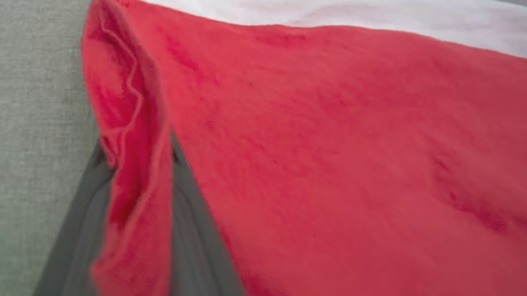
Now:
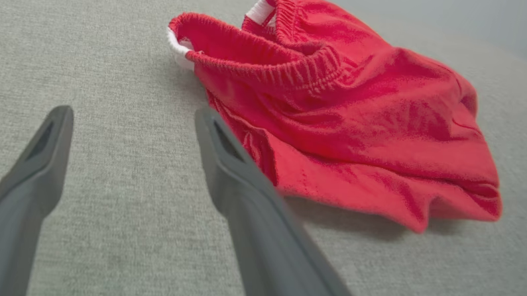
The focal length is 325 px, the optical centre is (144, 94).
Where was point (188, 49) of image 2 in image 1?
moved
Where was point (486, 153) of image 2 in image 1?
out of view
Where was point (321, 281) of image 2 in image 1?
on the gripper
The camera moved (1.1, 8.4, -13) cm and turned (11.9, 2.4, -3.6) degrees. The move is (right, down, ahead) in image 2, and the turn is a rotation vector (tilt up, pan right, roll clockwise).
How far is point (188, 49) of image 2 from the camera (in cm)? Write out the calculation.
In image 1: it moved, so can't triangulate
Depth ≈ 19.1 cm
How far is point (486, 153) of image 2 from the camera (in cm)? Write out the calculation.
In image 1: out of view, so can't triangulate
Depth ≈ 16.7 cm
